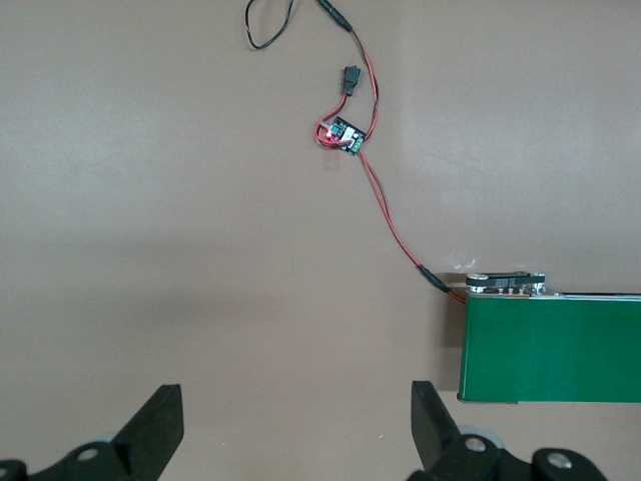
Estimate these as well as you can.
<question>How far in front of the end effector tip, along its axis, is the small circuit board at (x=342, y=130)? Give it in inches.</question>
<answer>15.6 in from the fingertips.</answer>
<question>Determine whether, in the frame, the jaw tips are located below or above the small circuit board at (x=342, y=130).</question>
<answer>The jaw tips appear below the small circuit board at (x=342, y=130) in the frame.</answer>
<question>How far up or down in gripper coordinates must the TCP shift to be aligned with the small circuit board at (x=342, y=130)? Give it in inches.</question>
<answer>Move the gripper 7.4 in up.</answer>
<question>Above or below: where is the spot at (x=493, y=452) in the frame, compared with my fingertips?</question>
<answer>The spot at (x=493, y=452) appears below the fingertips in the frame.</answer>
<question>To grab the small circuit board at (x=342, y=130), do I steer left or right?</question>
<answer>My answer: right.</answer>
